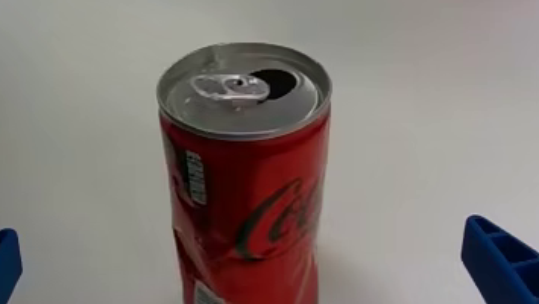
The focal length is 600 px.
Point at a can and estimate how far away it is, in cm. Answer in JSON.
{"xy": [246, 202], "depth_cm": 16.9}
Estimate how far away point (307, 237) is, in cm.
19.1
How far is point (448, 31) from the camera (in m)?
0.432
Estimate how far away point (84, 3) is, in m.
0.493
